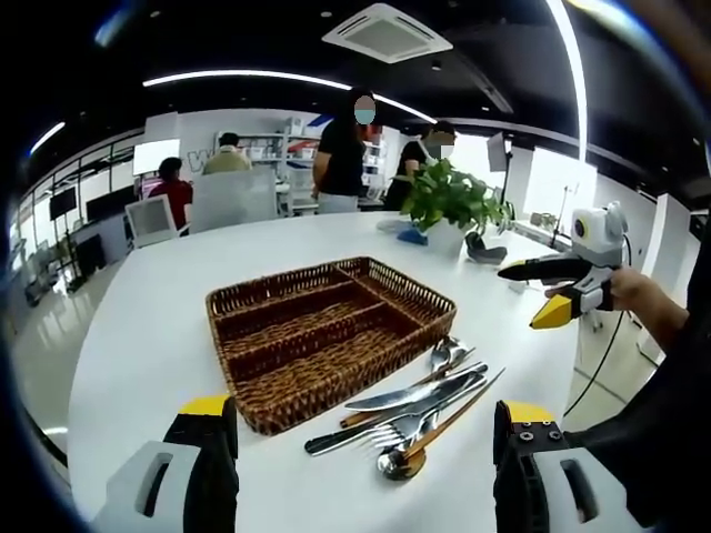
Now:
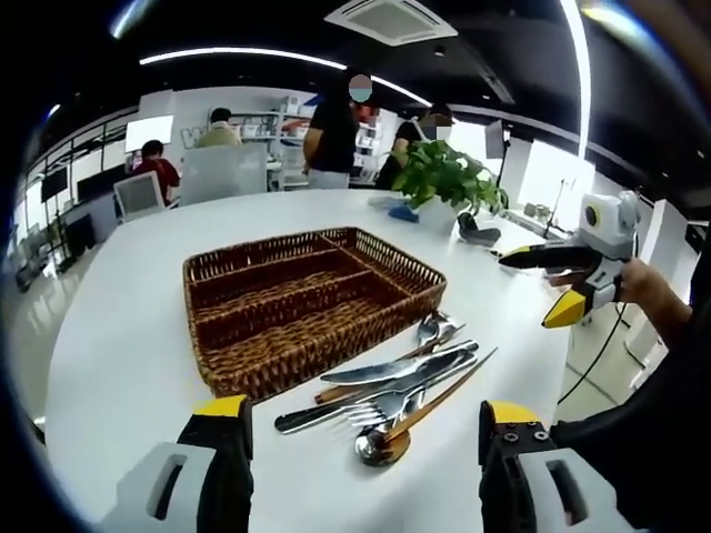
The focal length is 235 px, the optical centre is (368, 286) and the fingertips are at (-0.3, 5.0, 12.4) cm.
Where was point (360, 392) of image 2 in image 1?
[380, 416]
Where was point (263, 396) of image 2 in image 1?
[293, 423]
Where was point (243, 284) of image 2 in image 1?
[265, 318]
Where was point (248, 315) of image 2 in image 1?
[274, 350]
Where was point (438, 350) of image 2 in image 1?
[450, 374]
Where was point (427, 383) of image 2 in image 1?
[440, 405]
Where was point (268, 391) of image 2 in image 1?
[297, 418]
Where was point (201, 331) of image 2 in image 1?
[232, 366]
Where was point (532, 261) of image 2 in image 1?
[529, 273]
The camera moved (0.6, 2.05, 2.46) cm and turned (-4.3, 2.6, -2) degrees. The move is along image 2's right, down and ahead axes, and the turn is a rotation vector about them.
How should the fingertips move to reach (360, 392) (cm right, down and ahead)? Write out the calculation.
In image 1: (380, 416)
Lens distortion: too large to triangulate
Depth by eye ≈ 21.7 cm
Right of the camera ≈ -0.8 cm
Down from the camera ≈ 10.5 cm
Offset = (right, down, depth) − fingertips = (-0.8, 10.5, 21.7) − (-0.3, 5.0, 12.4) = (-0.5, 5.5, 9.3) cm
Between the fingers? no
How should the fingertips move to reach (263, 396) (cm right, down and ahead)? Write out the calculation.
In image 1: (293, 423)
Lens distortion: too large to triangulate
Depth by eye ≈ 18.7 cm
Right of the camera ≈ -9.8 cm
Down from the camera ≈ 10.3 cm
Offset = (right, down, depth) − fingertips = (-9.8, 10.3, 18.7) − (-0.3, 5.0, 12.4) = (-9.5, 5.3, 6.3) cm
Between the fingers? no
